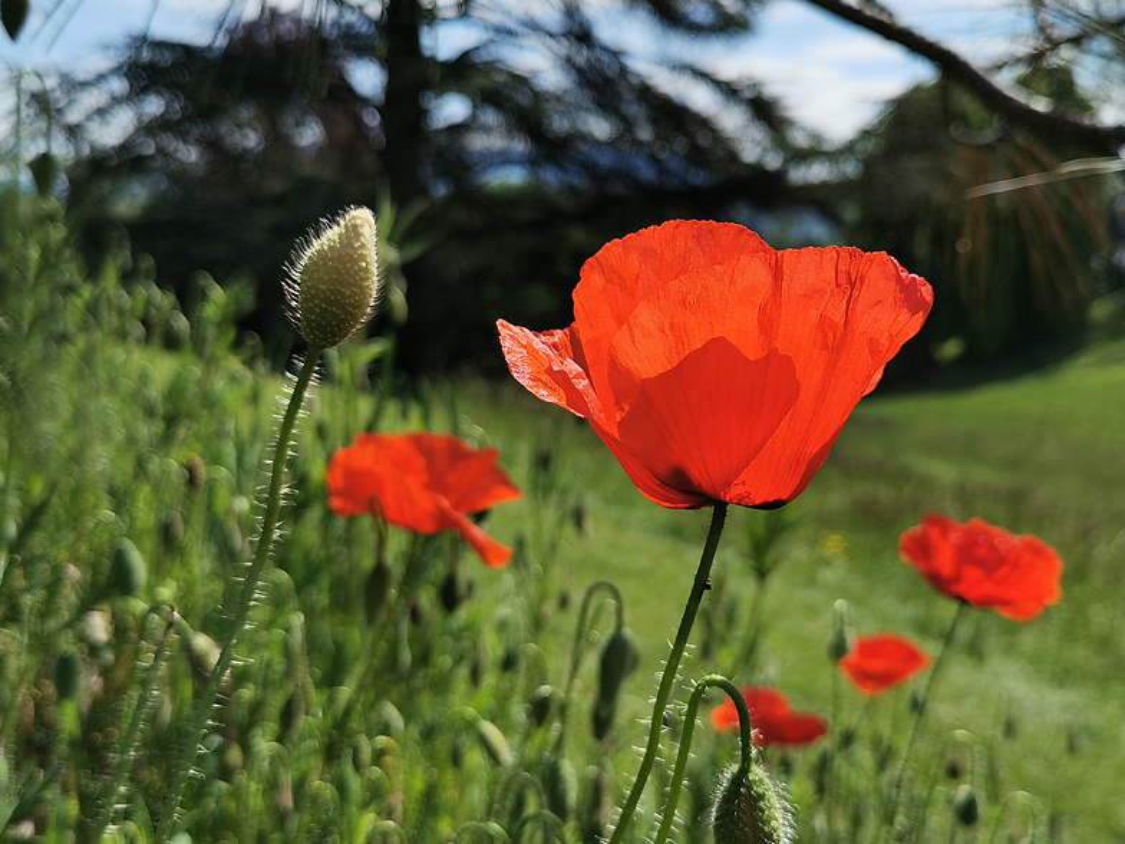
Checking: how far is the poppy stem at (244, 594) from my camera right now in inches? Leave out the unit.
8.7

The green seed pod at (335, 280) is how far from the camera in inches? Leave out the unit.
8.9

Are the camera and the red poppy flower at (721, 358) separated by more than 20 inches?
No

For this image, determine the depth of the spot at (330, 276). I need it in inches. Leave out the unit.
8.9

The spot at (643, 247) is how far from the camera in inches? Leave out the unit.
9.6

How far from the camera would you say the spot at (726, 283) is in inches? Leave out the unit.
9.2

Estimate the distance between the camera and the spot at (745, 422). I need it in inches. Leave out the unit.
9.4

